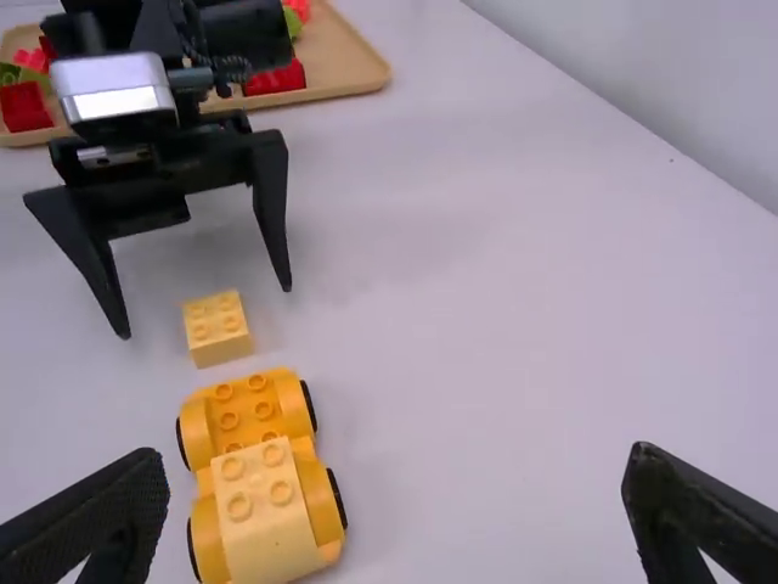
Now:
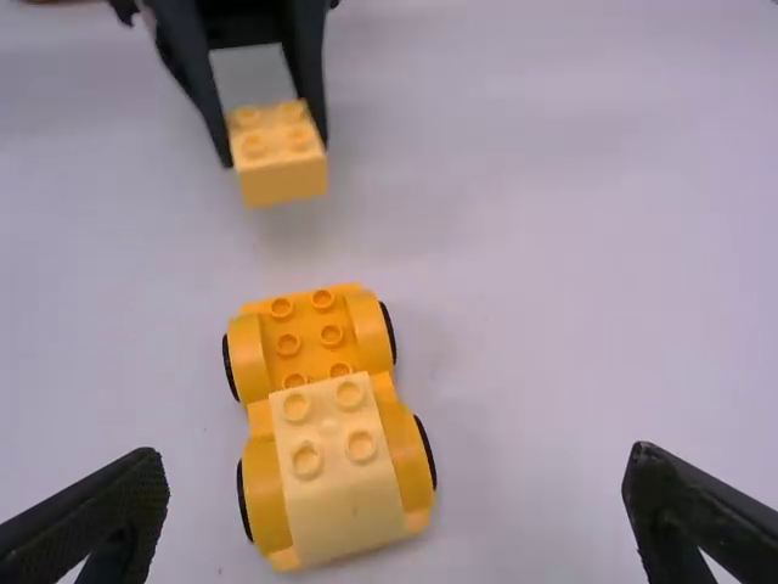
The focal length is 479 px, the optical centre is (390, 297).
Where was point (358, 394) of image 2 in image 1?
[279, 453]
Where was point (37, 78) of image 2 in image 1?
[17, 210]
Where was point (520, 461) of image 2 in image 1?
[418, 500]
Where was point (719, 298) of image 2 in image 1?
[576, 356]
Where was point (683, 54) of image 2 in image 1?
[553, 160]
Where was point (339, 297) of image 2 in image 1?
[269, 379]
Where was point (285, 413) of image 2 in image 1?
[222, 472]
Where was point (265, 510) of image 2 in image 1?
[208, 550]
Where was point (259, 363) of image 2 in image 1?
[205, 437]
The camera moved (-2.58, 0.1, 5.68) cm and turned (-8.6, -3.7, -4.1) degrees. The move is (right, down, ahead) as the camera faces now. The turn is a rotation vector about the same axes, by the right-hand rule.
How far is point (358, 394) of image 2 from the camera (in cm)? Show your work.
Same point in image 1: (279, 453)
Lens distortion: small
With the camera's turn undone = (279, 453) rotated by (8.6, 3.7, 4.1) degrees = (307, 368)
Disparity in x = 307 - 358 = -51 px
Pixels from centre = 307 - 390 = -83 px
Depth = (focal length * move right - pixels from centre * move ahead) / disparity = (479 * (-2.58) - (-83) * 5.68) / (-51) = (-1235.82 - (-471.44)) / (-51) = -764.38 / (-51) = 15.0 cm
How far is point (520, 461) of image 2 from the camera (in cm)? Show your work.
Same point in image 1: (418, 500)
Lens distortion: small
With the camera's turn undone = (418, 500) rotated by (8.6, 3.7, 4.1) degrees = (436, 423)
Disparity in x = 436 - 520 = -84 px
Pixels from centre = 436 - 390 = 46 px
Depth = (focal length * move right - pixels from centre * move ahead) / disparity = (479 * (-2.58) - 46 * 5.68) / (-84) = (-1235.82 - 261.28) / (-84) = -1497.1 / (-84) = 17.8 cm
